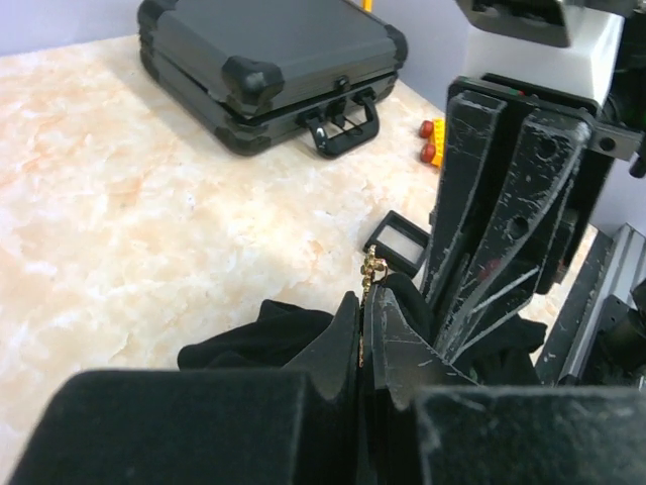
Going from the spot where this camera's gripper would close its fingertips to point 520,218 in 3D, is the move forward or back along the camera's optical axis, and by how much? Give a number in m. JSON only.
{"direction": "forward", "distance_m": 0.020}

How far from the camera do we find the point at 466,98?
0.171 meters

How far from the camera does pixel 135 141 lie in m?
0.531

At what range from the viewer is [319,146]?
586 millimetres

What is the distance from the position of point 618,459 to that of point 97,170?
0.538 m

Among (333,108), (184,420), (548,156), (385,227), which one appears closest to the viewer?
(184,420)

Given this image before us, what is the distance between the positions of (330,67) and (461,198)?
1.422 feet

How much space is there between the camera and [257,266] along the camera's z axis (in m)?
0.467

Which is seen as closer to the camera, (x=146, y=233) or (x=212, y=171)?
(x=146, y=233)

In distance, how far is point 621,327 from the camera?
490mm

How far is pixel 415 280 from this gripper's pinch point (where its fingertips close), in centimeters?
37.3

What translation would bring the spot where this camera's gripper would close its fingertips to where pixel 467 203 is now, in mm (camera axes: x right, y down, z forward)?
(45, -36, 31)

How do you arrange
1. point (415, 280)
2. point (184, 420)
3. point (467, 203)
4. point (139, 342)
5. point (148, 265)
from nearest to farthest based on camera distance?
point (184, 420), point (467, 203), point (139, 342), point (148, 265), point (415, 280)

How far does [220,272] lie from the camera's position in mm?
452

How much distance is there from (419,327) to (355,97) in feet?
1.716

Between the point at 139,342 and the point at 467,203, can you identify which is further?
the point at 139,342

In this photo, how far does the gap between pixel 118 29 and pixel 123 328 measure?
464mm

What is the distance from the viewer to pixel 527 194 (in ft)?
0.537

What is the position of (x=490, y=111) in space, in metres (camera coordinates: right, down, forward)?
(0.065, -0.051, 0.163)

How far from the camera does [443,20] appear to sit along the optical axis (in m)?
0.780

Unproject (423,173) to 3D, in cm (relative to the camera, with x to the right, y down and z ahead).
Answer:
(15.3, -10.5, 65.0)

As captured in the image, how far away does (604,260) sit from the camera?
0.648m

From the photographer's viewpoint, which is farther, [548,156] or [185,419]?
[548,156]

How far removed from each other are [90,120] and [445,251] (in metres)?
0.493

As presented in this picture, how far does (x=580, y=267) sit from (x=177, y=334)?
564 mm

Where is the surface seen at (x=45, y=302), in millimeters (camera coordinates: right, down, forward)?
(-231, 50, 390)

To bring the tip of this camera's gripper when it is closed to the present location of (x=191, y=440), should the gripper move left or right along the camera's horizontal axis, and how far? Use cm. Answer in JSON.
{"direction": "left", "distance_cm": 2.6}
